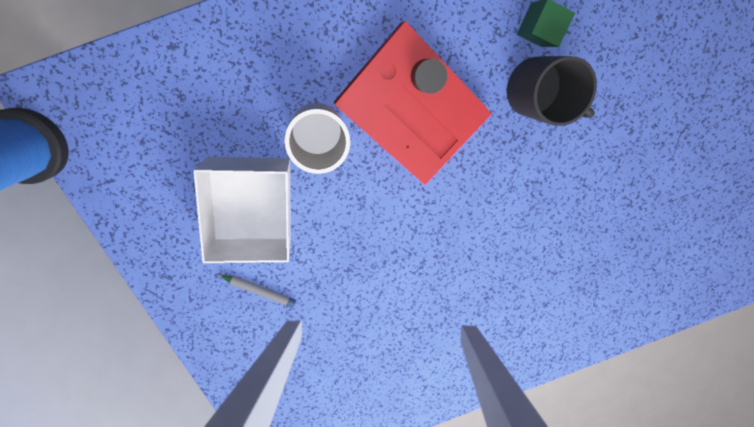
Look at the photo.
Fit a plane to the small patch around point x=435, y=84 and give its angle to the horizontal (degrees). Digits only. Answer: 0
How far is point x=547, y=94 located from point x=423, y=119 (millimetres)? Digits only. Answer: 187
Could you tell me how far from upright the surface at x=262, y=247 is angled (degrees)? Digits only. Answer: 0
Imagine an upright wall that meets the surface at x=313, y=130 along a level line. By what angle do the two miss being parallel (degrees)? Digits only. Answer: 90
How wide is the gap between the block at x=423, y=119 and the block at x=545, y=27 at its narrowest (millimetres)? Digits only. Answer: 96
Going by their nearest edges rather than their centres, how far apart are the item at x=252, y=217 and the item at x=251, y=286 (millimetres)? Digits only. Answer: 52
